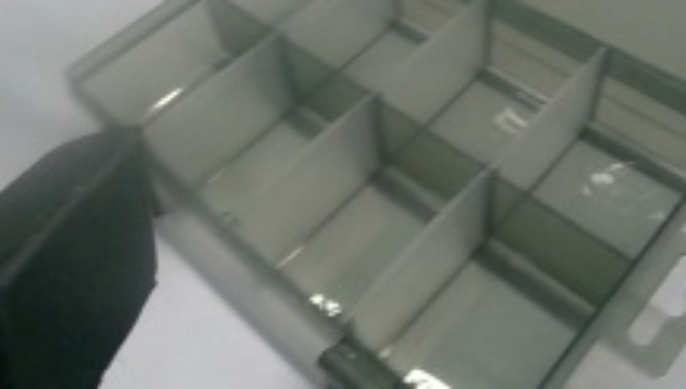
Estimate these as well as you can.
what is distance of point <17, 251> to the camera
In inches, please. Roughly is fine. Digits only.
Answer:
3
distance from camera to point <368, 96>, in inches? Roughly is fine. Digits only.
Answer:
9
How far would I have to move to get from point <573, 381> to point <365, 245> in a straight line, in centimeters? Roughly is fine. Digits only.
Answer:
8
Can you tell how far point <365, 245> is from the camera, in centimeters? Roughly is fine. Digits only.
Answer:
24
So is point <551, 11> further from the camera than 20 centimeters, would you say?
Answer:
Yes.
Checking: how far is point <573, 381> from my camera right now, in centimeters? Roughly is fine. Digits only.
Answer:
21
